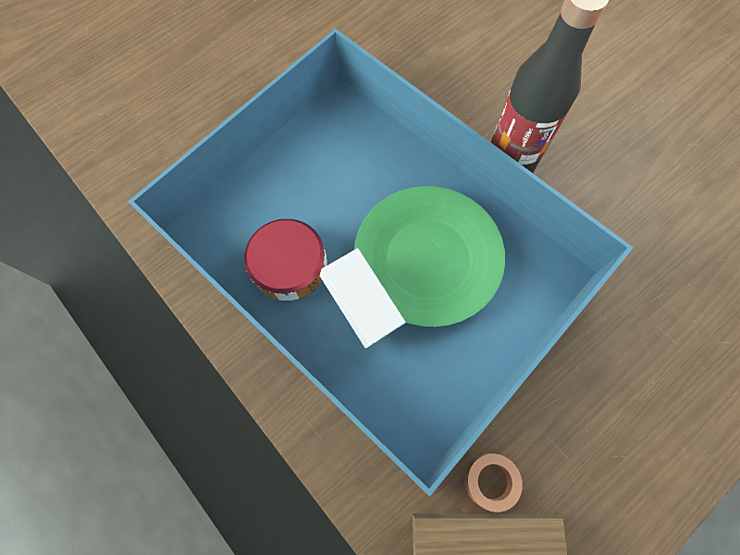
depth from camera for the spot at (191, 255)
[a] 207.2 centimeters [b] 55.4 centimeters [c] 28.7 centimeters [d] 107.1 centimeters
[b] 55.4 centimeters
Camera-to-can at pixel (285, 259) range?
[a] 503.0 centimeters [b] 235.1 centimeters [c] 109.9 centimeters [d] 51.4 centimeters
[d] 51.4 centimeters
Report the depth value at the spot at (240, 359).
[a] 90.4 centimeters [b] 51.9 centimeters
[b] 51.9 centimeters
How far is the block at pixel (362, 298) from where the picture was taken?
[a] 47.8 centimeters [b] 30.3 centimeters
[a] 47.8 centimeters
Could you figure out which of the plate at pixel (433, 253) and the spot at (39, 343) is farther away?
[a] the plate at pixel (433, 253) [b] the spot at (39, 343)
[b] the spot at (39, 343)
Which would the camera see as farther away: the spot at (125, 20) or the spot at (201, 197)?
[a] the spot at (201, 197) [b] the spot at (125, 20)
[b] the spot at (125, 20)
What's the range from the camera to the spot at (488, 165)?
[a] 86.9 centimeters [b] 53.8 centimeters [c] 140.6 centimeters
[b] 53.8 centimeters
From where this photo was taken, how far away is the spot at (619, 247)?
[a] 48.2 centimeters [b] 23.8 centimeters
[a] 48.2 centimeters
